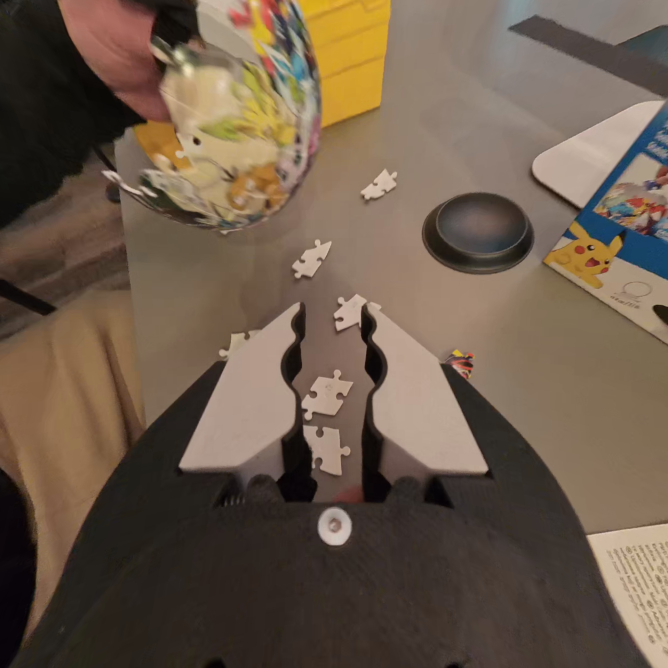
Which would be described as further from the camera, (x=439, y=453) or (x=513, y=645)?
(x=439, y=453)

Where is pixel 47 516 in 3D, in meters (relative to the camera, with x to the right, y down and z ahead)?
(-0.205, 0.131, 0.201)

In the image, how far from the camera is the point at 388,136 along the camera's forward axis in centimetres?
32.8

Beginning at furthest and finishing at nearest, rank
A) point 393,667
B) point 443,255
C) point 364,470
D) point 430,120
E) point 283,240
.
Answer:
point 430,120, point 283,240, point 443,255, point 364,470, point 393,667

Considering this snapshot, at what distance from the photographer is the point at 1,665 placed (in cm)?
16.1

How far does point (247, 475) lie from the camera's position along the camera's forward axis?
63mm

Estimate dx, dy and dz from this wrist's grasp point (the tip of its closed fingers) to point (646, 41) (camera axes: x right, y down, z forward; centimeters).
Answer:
(36.8, -33.0, 17.8)

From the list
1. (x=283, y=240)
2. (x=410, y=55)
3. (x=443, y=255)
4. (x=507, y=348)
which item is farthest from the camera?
(x=410, y=55)

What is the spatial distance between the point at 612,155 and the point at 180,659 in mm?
411

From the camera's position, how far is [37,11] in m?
0.199

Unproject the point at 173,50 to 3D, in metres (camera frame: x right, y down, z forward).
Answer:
(-0.057, -0.100, 0.099)

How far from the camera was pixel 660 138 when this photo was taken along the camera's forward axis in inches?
5.31

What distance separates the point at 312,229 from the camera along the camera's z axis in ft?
0.926

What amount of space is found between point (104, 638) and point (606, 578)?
217mm

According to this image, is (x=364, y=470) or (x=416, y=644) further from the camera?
(x=364, y=470)

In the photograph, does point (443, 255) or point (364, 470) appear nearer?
point (364, 470)

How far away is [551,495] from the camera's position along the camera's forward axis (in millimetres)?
58

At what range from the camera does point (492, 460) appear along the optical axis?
0.065 meters

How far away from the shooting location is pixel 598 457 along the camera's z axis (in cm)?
16.6

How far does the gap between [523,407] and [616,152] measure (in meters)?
0.266

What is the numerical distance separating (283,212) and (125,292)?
0.226m

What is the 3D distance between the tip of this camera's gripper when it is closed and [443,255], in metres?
0.137

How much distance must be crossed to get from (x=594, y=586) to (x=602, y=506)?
162 mm

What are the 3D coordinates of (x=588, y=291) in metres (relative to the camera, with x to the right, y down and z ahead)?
(0.188, -0.032, 0.208)

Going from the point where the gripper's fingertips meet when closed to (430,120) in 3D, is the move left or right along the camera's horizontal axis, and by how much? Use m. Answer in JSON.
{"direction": "right", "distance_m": 0.113}

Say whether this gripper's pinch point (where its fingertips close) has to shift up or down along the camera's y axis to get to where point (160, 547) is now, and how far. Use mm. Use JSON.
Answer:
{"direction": "down", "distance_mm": 50}

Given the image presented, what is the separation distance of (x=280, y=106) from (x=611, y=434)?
0.836ft
